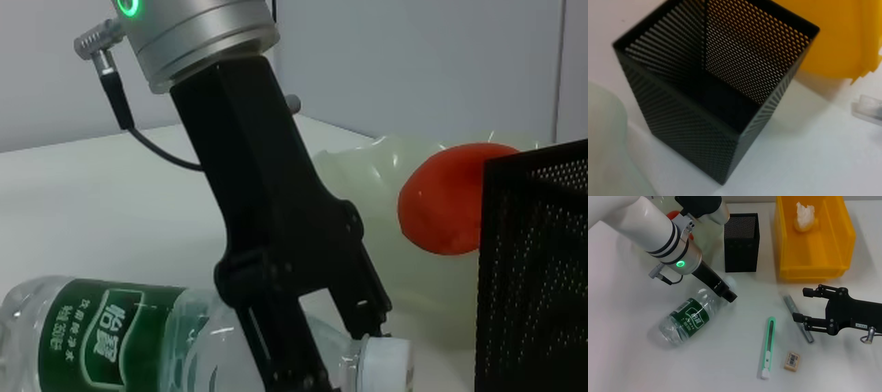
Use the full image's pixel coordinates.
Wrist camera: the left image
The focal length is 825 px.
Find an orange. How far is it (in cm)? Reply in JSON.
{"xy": [449, 200], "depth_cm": 49.0}
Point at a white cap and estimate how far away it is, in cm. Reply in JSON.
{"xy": [386, 376], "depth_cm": 31.6}
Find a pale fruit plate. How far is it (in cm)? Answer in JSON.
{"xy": [365, 172], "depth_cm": 56.8}
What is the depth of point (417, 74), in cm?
74.3
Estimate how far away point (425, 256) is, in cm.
48.6
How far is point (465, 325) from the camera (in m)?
0.439
